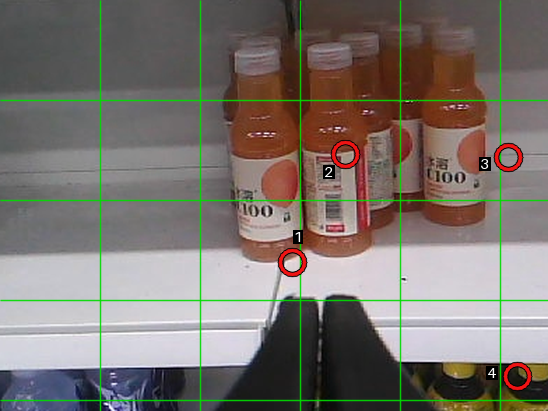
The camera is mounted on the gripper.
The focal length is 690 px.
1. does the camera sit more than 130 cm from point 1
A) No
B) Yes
A
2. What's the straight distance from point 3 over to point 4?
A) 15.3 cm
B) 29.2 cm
B
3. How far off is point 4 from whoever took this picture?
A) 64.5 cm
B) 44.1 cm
A
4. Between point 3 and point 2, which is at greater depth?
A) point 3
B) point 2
A
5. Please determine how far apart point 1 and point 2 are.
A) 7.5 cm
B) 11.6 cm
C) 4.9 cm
B
